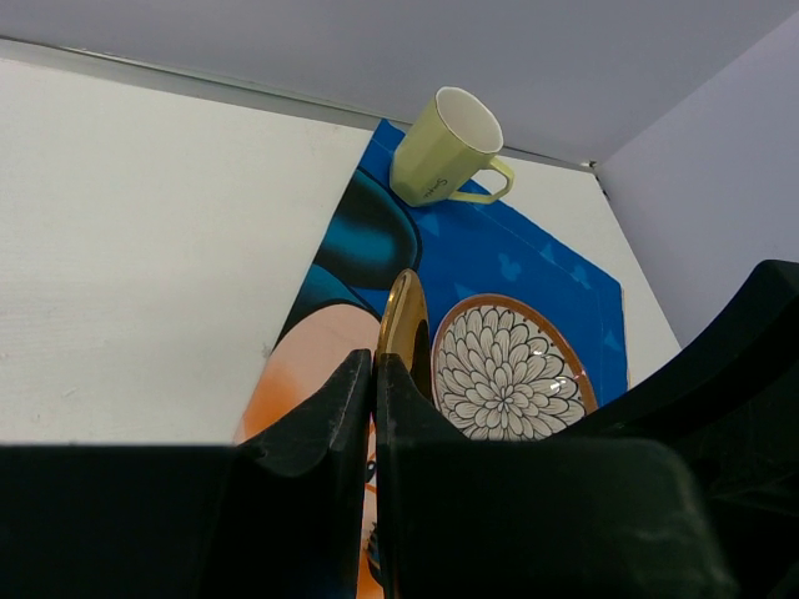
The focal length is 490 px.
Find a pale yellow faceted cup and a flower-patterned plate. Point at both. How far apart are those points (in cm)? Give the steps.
Pale yellow faceted cup: pixel (453, 142), depth ≈ 44.7 cm
Flower-patterned plate: pixel (508, 377), depth ≈ 48.7 cm
Offset across the image ≈ 22.9 cm
Depth offset = 48.7 - 44.7 = 4.0 cm
Distance = √(offset across the image² + depth offset²) = √(22.9² + 4.0²) = 23.2 cm
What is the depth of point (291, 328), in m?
0.40
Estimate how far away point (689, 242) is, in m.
0.75
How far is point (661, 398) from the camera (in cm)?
13.8
